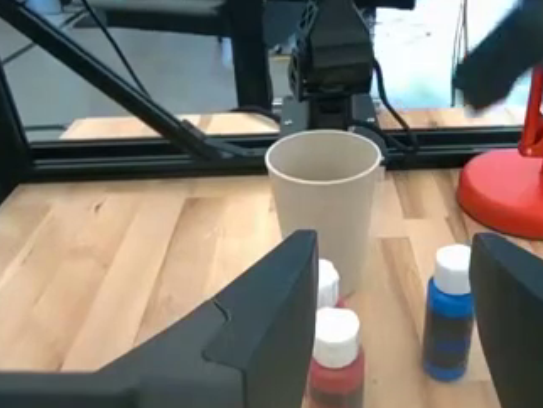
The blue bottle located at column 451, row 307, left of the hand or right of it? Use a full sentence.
The side of the gripper that the blue bottle located at column 451, row 307 is on is the right.

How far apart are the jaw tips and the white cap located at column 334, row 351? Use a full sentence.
The gap between the jaw tips and the white cap located at column 334, row 351 is about 19.2 centimeters.

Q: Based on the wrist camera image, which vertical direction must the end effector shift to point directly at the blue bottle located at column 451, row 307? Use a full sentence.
In the camera picture, the jaws need to travel toward the blue bottle located at column 451, row 307 by going down.

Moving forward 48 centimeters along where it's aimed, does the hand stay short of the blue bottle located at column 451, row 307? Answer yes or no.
No.

